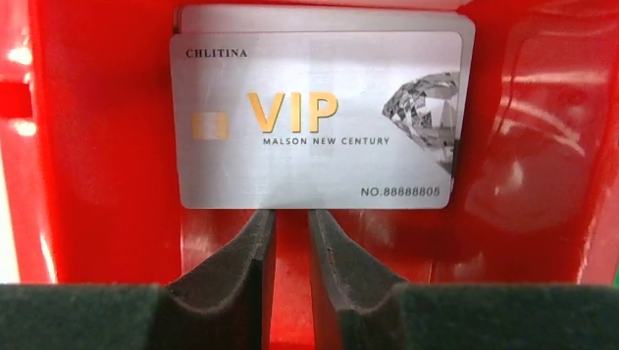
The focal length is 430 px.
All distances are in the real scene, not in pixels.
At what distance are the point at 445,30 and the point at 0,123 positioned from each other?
0.109m

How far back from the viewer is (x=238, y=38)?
0.389 ft

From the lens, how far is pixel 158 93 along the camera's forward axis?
11.6 cm

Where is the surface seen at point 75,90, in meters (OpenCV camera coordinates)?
(-0.047, -0.017, 0.084)

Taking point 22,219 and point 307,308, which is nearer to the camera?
point 22,219

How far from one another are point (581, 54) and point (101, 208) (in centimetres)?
10.8

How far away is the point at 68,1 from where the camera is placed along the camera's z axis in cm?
7.8

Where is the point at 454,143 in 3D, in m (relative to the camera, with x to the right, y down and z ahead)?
(0.043, -0.009, 0.128)

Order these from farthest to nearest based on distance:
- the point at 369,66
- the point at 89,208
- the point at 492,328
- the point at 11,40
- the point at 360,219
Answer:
the point at 360,219, the point at 369,66, the point at 89,208, the point at 11,40, the point at 492,328

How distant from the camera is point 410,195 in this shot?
0.438ft

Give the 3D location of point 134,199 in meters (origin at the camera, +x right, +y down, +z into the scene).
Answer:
(-0.047, 0.007, 0.113)

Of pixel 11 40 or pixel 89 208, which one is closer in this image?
pixel 11 40

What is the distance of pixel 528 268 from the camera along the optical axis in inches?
4.19

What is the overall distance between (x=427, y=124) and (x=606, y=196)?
53 mm

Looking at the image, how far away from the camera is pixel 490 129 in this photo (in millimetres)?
121

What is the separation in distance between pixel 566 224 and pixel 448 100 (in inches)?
1.90

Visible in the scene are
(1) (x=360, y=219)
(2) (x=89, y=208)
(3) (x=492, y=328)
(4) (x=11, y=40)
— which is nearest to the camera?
(3) (x=492, y=328)

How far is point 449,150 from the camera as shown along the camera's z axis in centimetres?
12.9

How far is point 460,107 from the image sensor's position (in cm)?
12.5

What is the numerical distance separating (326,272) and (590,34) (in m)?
0.069

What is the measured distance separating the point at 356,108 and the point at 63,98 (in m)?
0.076

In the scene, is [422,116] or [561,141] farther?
[422,116]

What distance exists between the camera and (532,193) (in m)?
0.103
